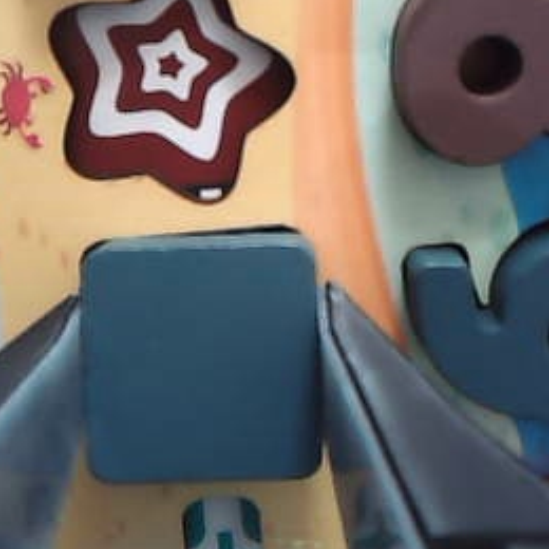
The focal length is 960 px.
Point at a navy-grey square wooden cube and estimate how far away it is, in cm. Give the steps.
Location: (197, 319)
Edges: (197, 234), (203, 479)
Apparent size = √((203 - 197)² + (479 - 234)²) = 245 px
Actual size ≈ 3.1 cm
Depth = focal length × actual size / apparent size = 960 × 3.1 / 245 = 12.1 cm
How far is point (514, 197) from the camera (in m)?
0.146
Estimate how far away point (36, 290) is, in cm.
14.6
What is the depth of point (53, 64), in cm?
14.0
